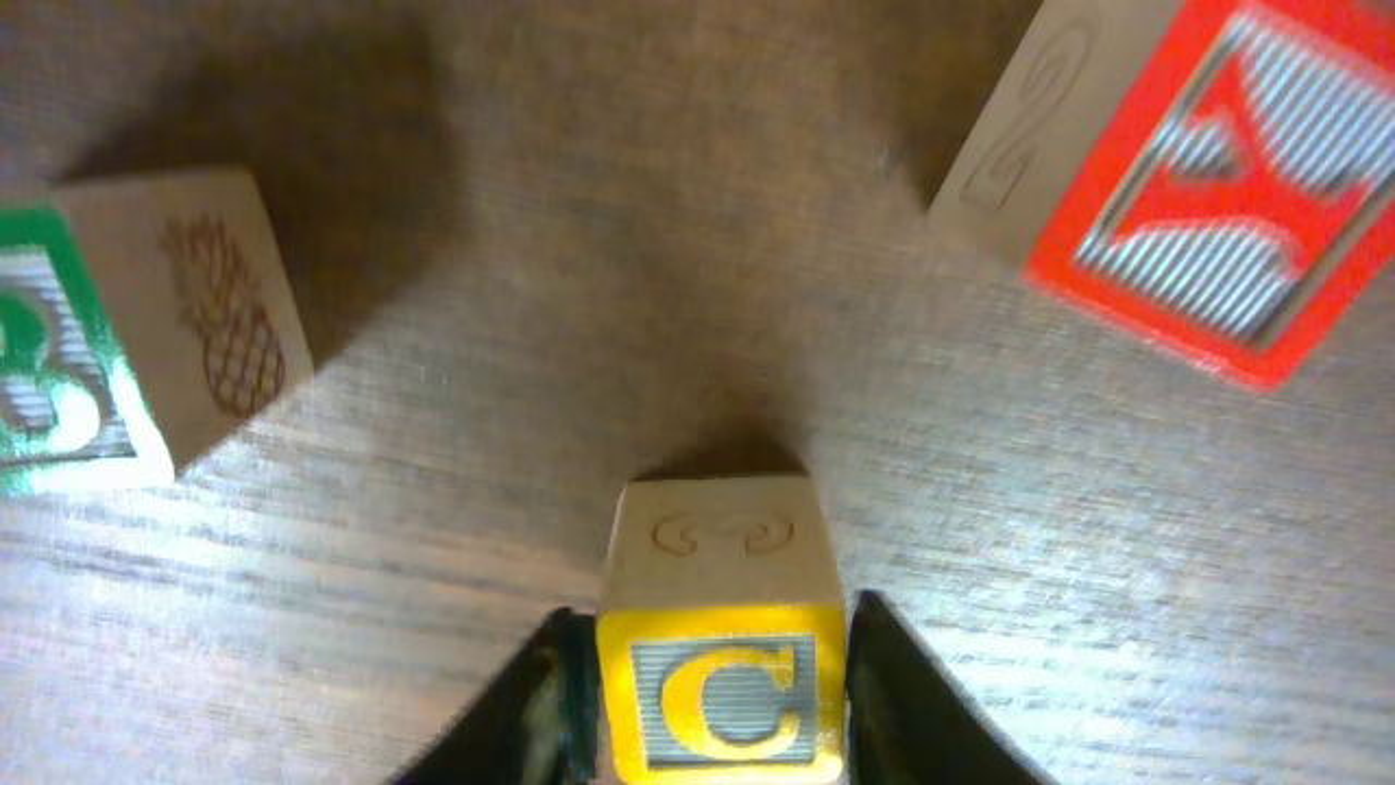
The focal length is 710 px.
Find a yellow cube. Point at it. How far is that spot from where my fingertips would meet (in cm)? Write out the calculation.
Where the fingertips would meet: at (691, 644), depth ≈ 9.5 cm
Yellow cube: at (720, 631), depth ≈ 8.2 cm
Forward = object depth - fingertip depth = 8.2 - 9.5 = -1.3 cm
Right of the fingertips ≈ 0.3 cm
Down from the fingertips ≈ -0.6 cm
Straight-line distance = sqrt(forward^2 + right^2 + down^2) = sqrt((-1.3)^2 + 0.3^2 + (-0.6)^2) = 1.5 cm
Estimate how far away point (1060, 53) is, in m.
0.073
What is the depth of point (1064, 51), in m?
0.072
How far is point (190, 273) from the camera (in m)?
0.080
